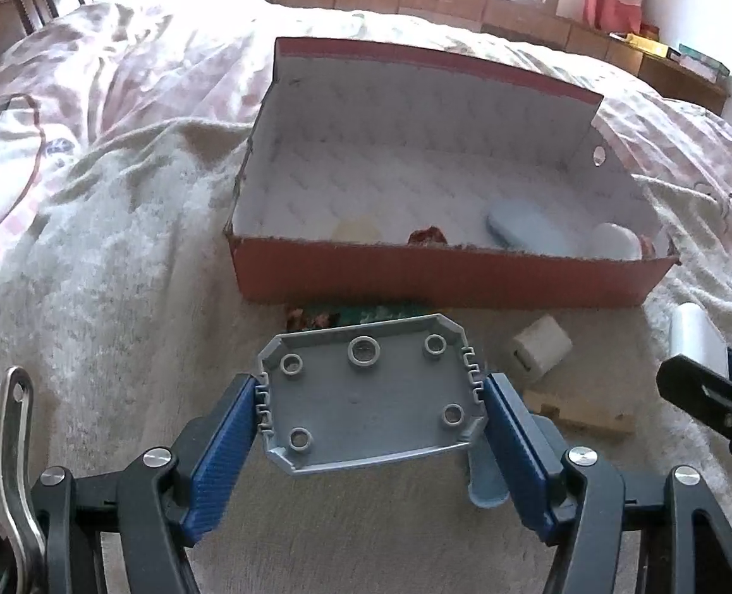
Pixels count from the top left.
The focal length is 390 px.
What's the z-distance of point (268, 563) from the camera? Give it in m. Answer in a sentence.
The camera is separated from point (268, 563) by 0.127 metres.
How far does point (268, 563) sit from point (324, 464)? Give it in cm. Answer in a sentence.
Point (324, 464) and point (268, 563) are 7.1 centimetres apart.
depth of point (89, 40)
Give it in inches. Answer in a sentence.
From where the picture was taken, point (89, 40) is about 14.4 inches away.
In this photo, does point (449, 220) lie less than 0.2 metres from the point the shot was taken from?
nope
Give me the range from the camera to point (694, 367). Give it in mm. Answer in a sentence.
The depth of point (694, 367) is 106 millimetres.
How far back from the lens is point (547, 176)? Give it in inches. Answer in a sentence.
Point (547, 176) appears at a camera distance of 12.3 inches.
